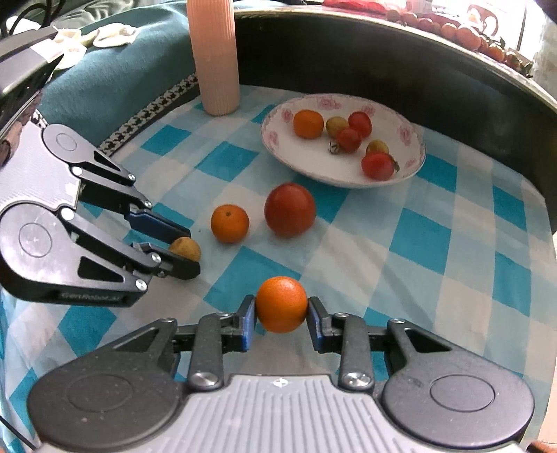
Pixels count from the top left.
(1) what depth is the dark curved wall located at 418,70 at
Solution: 23 cm.
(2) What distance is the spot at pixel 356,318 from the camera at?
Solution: 9 cm.
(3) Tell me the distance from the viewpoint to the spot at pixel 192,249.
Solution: 18 cm.
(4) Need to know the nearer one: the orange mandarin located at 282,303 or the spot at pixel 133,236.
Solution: The orange mandarin located at 282,303.
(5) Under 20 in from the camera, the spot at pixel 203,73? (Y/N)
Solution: Y.
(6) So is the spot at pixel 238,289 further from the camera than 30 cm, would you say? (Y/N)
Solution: N.
